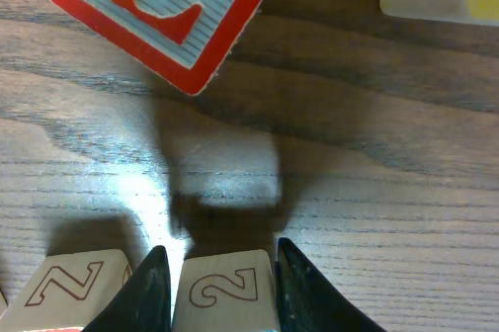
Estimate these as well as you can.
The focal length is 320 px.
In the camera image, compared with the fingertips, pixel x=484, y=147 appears higher.
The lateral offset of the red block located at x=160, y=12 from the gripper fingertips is 0.3 inches left.
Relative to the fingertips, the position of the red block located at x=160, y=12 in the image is higher.
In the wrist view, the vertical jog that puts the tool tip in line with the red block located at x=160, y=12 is 2.8 inches up.
